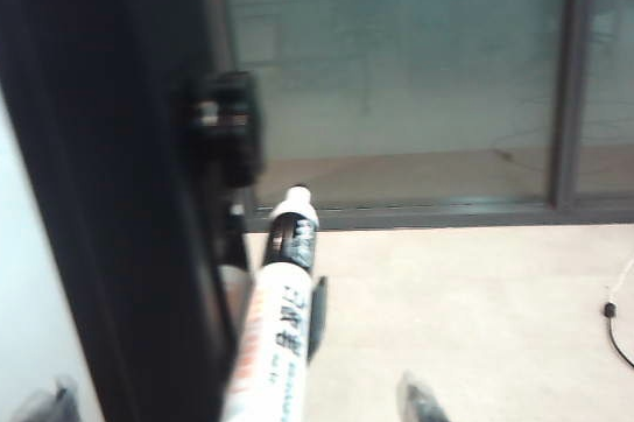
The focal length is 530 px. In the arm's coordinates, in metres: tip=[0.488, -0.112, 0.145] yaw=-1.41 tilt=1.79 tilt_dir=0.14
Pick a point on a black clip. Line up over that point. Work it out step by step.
Black clip: at (225, 126)
Where the gripper would land: (239, 401)
Gap right in the picture ~ 0.001 m
Gap up in the picture ~ 0.011 m
Picture right, in the arm's axes = (cos(yaw), sin(yaw)) = (cos(-1.41), sin(-1.41)) = (0.160, -0.987)
Picture up, in the arm's axes = (-sin(yaw), cos(yaw)) = (0.987, 0.160)
Move = gap right * picture right + gap up * picture up = 0.001 * (0.160, -0.987) + 0.011 * (0.987, 0.160) = (0.011, 0.001) m
Goal = tip + move = (0.488, -0.112) + (0.011, 0.001) = (0.499, -0.111) m
Length of the move = sqrt(0.011**2 + 0.001**2) = 0.011 m
Lined up already (within 0.02 m)? 0.011 < 0.02, so yes
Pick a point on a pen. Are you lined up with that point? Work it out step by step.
Pen: at (284, 344)
Where the gripper would land: (239, 401)
Gap right in the picture ~ 0.007 m
Gap up in the picture ~ 0.013 m
Picture right, in the arm's axes = (cos(yaw), sin(yaw)) = (cos(-1.41), sin(-1.41)) = (0.160, -0.987)
Picture up, in the arm's axes = (-sin(yaw), cos(yaw)) = (0.987, 0.160)
Move = gap right * picture right + gap up * picture up = 0.007 * (0.160, -0.987) + 0.013 * (0.987, 0.160) = (0.014, -0.005) m
Goal = tip + move = (0.488, -0.112) + (0.014, -0.005) = (0.502, -0.117) m
Length of the move = sqrt(0.014**2 + (-0.005)**2) = 0.015 m
Lined up (within 0.02 m)? 0.015 < 0.02, so yes
